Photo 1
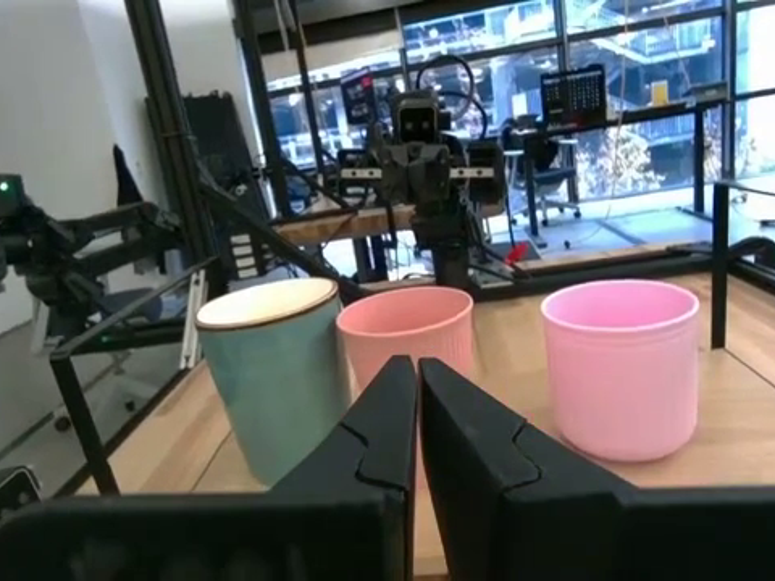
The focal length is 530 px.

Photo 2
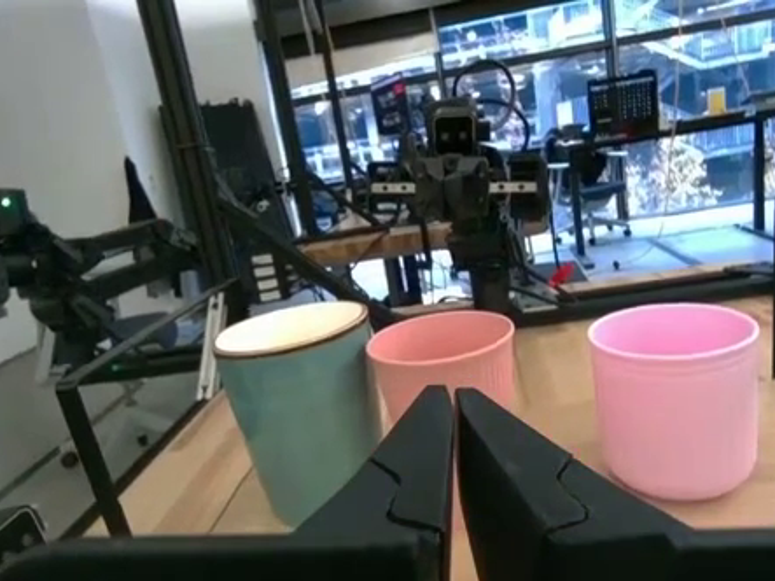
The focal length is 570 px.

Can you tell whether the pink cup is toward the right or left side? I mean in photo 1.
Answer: right
